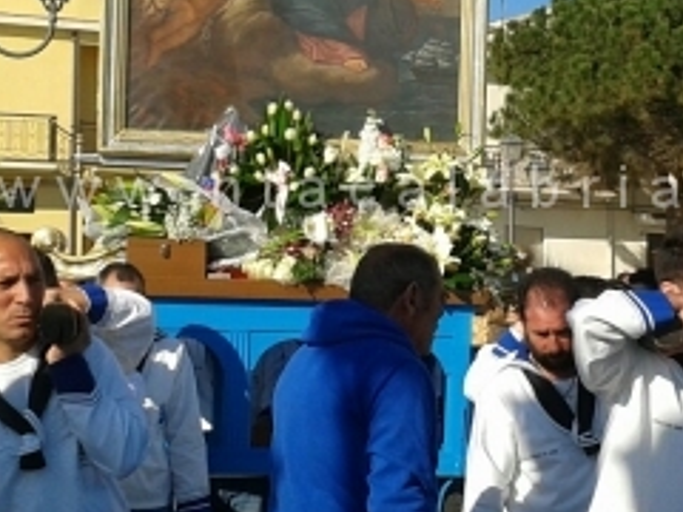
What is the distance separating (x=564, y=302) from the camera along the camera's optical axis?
508 centimetres

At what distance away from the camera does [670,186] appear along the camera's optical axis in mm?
33222

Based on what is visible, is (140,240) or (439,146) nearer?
(140,240)

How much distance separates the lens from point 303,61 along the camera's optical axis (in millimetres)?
12218

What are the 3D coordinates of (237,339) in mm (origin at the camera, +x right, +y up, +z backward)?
(-471, -381, -7172)

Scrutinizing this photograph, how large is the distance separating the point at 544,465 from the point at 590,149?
28.8 meters

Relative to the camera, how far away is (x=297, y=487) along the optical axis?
160 inches

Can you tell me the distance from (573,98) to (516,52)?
2660 mm

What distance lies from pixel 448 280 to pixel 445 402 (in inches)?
24.0

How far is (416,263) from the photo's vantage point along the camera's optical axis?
163 inches

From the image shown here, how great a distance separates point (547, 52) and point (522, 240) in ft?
18.0

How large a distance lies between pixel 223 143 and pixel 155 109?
412 centimetres

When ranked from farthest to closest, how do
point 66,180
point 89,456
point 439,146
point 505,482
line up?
1. point 66,180
2. point 439,146
3. point 505,482
4. point 89,456

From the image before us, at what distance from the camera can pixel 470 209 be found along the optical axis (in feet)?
25.5

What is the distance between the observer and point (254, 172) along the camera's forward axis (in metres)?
7.66

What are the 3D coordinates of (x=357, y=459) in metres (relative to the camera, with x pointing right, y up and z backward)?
(0.04, -0.51, -3.94)

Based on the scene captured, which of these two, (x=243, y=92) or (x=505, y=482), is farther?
(x=243, y=92)

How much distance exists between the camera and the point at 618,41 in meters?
32.2

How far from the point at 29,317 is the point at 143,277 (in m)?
3.10

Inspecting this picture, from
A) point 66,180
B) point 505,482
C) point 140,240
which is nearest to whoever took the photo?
point 505,482

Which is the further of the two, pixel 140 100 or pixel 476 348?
pixel 140 100

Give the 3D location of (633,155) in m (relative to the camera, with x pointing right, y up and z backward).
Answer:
(6.27, 2.17, -33.36)

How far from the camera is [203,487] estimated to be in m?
5.94
